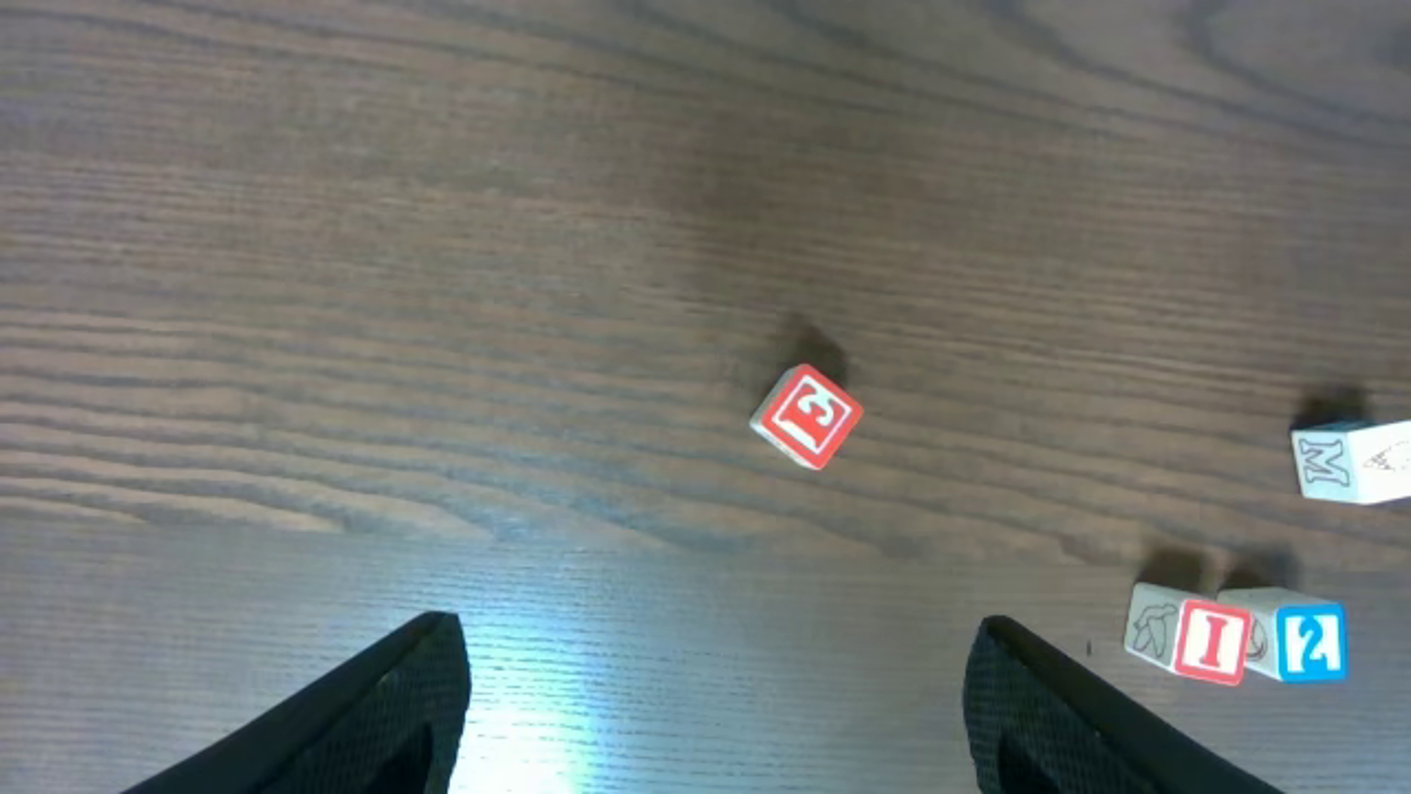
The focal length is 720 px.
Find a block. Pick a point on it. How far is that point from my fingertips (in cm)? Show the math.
Where the fingertips would meet: pixel (704, 651), depth ≈ 9.5 cm
Block: pixel (805, 417), depth ≈ 27.1 cm
Ahead = object depth − fingertip depth = 27.1 − 9.5 = 17.6 cm
Right of the fingertips ≈ 3.7 cm
Down from the fingertips ≈ -2.6 cm
Total distance = √(ahead² + right² + down²) = √(17.6² + 3.7² + (-2.6)²) = 18.2 cm
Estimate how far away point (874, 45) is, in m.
0.312
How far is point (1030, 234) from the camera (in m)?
0.314
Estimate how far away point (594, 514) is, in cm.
29.4
